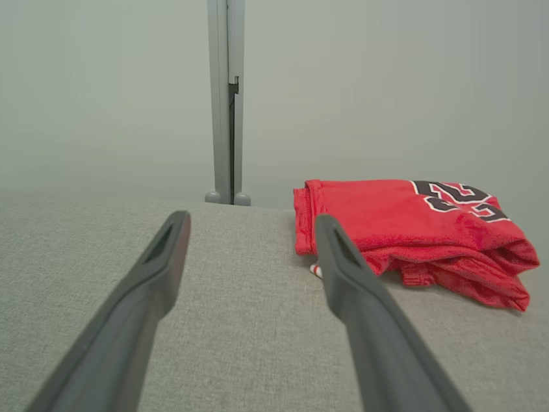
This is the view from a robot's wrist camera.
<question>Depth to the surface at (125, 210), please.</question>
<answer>I'd estimate 419 mm.</answer>
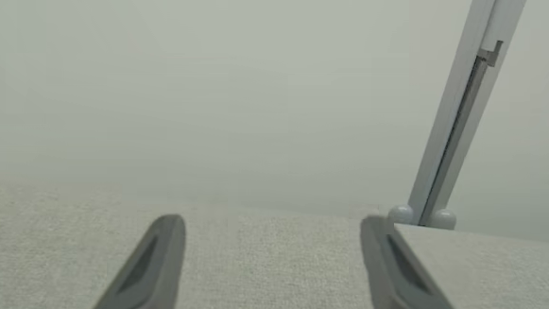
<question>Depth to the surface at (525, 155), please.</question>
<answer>I'd estimate 697 mm.</answer>
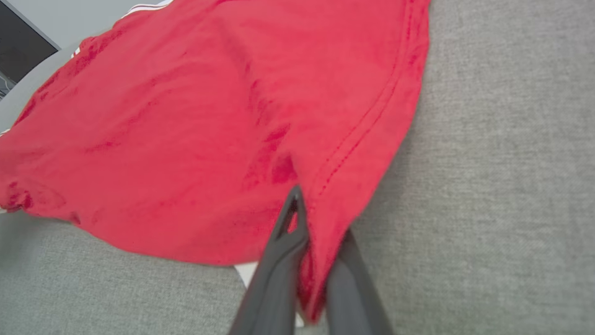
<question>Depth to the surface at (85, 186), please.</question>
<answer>I'd estimate 215 mm.</answer>
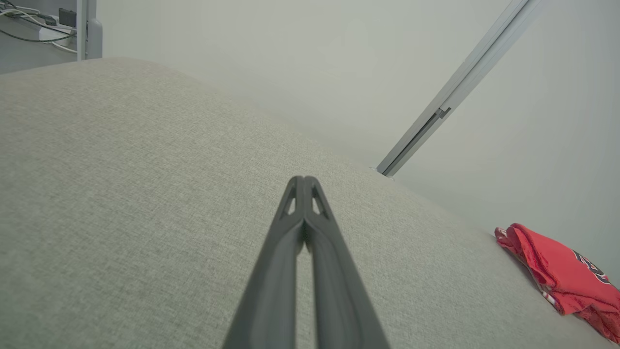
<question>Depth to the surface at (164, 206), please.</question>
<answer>I'd estimate 200 mm.</answer>
